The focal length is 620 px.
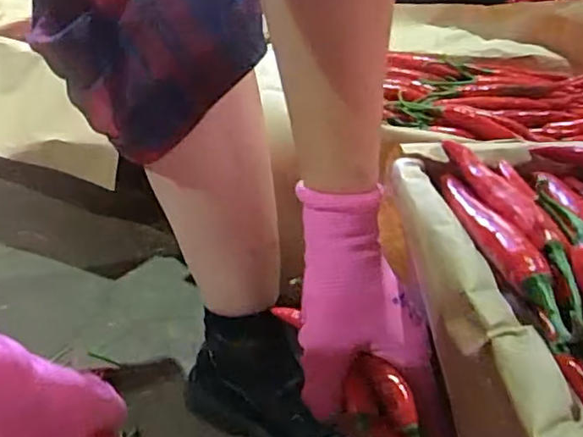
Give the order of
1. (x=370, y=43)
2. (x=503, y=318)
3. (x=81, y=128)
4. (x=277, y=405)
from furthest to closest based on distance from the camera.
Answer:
1. (x=81, y=128)
2. (x=277, y=405)
3. (x=370, y=43)
4. (x=503, y=318)

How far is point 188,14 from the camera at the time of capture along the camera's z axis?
0.41m

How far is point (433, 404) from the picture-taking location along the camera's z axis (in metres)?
0.38

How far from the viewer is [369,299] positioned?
36.9 cm

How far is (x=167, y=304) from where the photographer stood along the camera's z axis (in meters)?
0.79

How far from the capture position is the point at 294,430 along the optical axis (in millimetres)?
559

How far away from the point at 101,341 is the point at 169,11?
1.517 feet

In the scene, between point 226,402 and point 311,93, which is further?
point 226,402

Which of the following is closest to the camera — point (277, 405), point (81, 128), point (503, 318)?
point (503, 318)

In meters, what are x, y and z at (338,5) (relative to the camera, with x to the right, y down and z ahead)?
(0.026, -0.119, 0.343)

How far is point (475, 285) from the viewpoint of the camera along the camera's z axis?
293 millimetres

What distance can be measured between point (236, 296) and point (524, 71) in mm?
518

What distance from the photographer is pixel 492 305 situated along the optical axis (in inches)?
10.99

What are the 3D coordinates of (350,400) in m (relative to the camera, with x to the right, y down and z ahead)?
(0.034, 0.107, 0.371)

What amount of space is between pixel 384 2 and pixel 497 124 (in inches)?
13.90

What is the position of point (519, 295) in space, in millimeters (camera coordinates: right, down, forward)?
(99, 34, 278)

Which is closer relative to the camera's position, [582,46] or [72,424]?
[72,424]

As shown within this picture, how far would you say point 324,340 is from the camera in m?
0.37

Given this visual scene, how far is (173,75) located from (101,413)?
228 mm

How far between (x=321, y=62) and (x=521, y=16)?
680 millimetres

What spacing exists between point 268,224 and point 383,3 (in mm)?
233

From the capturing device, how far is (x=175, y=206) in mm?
525

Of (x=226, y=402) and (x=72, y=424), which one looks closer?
(x=72, y=424)
